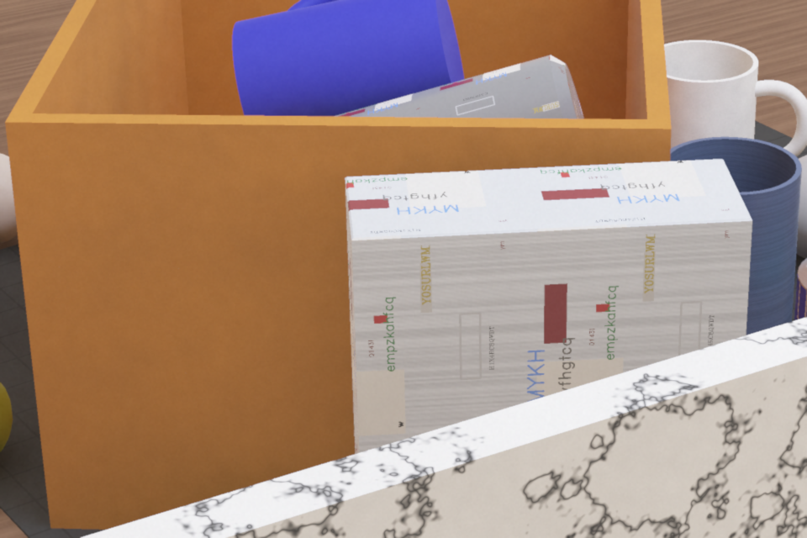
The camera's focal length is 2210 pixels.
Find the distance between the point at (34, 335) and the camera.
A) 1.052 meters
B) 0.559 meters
A
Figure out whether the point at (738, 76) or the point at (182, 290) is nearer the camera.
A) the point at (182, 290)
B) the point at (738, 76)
A
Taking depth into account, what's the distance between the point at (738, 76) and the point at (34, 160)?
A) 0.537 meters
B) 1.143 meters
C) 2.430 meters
A
